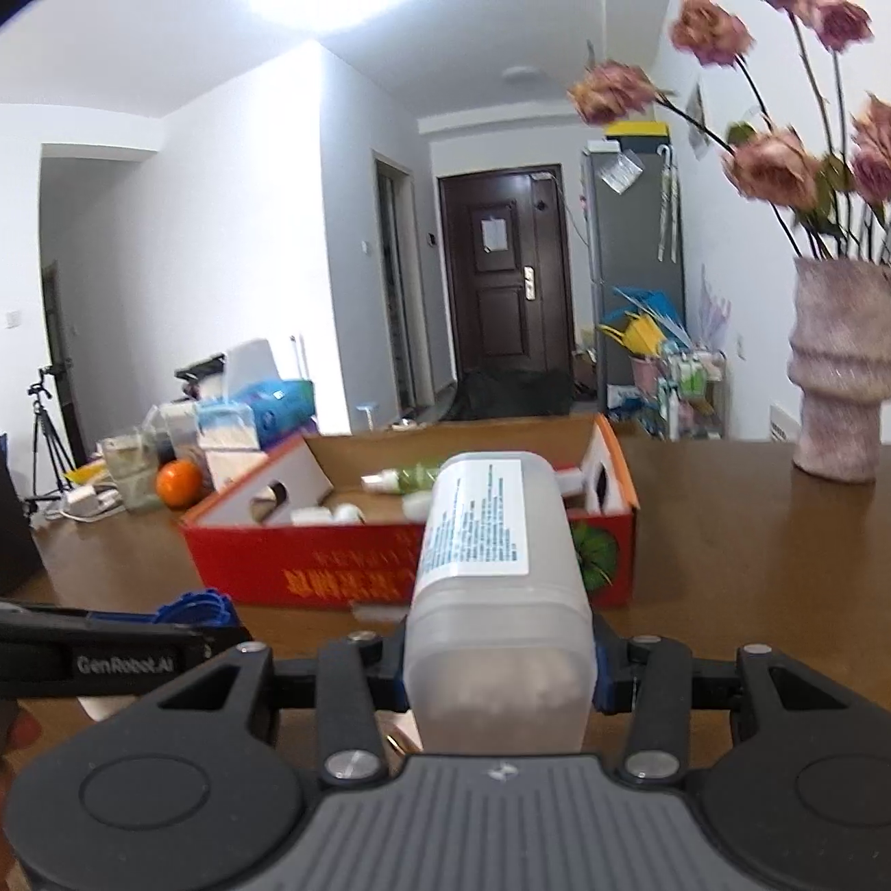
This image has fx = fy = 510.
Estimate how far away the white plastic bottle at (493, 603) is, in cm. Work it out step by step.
Real span ~ 3.6 cm
Opposite edges: (411, 604), (589, 602)
Span in the image = sqrt((589 - 411)**2 + (604 - 602)**2) = 178 px
Depth = focal length * real span / span in the image = 510 * 3.6 / 178 = 10.3 cm
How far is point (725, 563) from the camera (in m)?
0.362
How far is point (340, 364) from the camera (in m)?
2.810
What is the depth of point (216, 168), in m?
2.356
